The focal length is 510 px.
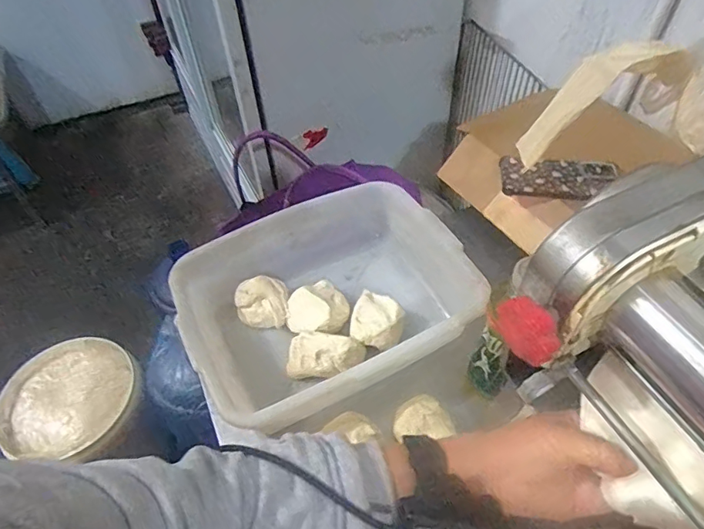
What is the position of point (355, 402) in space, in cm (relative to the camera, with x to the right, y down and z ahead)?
(0.4, 16.9, 61.9)

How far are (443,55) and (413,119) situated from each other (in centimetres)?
19.9

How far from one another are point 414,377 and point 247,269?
0.901 feet

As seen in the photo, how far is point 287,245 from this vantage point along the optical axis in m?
0.729

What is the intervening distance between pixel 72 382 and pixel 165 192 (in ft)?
3.868

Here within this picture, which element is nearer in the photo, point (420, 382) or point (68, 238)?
point (420, 382)

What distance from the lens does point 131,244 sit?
2.039m

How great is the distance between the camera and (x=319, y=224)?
0.731 metres

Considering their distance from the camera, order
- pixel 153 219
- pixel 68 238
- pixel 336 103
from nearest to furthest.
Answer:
1. pixel 336 103
2. pixel 68 238
3. pixel 153 219

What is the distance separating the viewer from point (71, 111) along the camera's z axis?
7.633 feet

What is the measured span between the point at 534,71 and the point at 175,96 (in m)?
1.759

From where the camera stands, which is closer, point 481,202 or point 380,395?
point 380,395

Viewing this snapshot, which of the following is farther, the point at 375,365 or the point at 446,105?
the point at 446,105

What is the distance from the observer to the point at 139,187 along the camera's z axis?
2142mm

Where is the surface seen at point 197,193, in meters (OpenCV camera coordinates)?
(-0.664, -0.306, 2.175)

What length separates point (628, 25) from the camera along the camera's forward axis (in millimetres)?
846

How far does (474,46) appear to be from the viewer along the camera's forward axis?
1.212 m

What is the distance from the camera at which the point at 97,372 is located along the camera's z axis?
1.172m

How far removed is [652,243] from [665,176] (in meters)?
0.065

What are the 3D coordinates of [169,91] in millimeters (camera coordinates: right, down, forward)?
(-829, -787, 2303)

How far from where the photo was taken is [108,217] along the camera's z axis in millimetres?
2098

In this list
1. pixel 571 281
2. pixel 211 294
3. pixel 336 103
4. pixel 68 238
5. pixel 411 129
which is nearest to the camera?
pixel 571 281

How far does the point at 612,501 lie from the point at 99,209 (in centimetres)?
215.8
